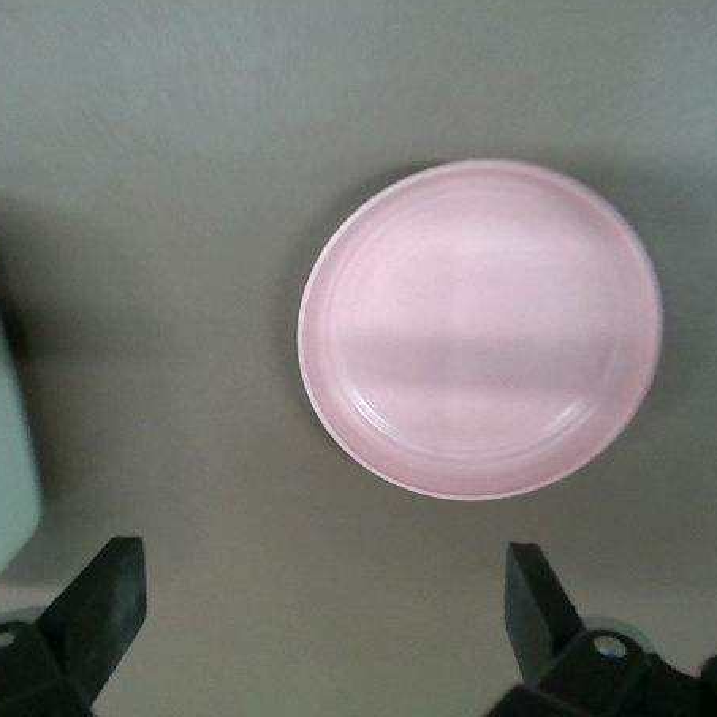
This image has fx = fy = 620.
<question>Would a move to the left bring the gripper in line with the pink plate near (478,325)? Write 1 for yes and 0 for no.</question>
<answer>0</answer>
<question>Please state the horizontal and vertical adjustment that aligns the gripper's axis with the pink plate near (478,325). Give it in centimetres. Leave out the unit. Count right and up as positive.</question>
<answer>[7.6, 5.6]</answer>
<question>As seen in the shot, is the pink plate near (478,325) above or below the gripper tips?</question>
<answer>above</answer>
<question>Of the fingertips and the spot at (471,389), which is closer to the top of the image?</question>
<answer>the spot at (471,389)</answer>
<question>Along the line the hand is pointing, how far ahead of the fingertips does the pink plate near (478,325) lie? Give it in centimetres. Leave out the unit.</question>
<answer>20.2</answer>
